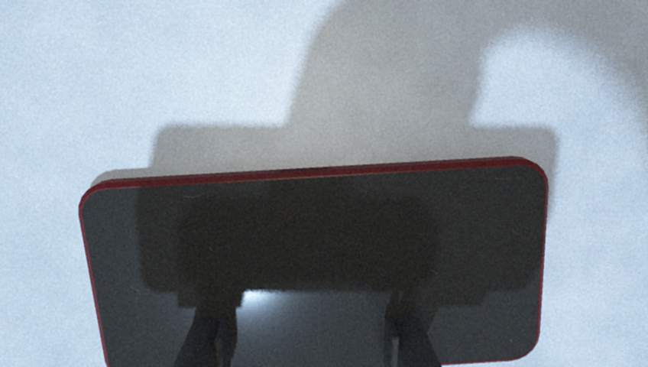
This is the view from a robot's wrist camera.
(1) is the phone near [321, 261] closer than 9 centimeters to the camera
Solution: no
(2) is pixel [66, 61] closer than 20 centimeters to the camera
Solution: yes
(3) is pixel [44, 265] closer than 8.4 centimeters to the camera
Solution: no
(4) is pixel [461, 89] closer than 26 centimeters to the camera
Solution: yes
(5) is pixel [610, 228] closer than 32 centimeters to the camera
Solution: yes
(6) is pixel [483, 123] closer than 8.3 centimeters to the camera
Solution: no
